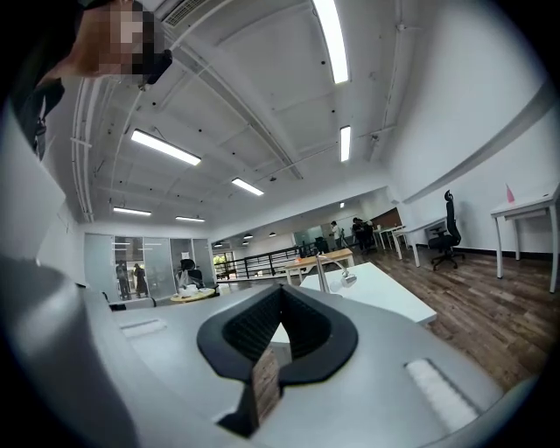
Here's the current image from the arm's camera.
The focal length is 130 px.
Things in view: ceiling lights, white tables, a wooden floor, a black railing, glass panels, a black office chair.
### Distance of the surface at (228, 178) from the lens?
3.94 metres

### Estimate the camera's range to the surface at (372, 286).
0.60 metres

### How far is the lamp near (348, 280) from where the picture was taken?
0.51 metres

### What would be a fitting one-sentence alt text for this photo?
A fisheye view from a gripper shows a bright, white-walled room with tables, a wooden floor and long ceiling lights.

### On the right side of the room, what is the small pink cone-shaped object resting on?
A white table

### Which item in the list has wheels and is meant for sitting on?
Chair

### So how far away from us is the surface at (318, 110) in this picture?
2.10 metres

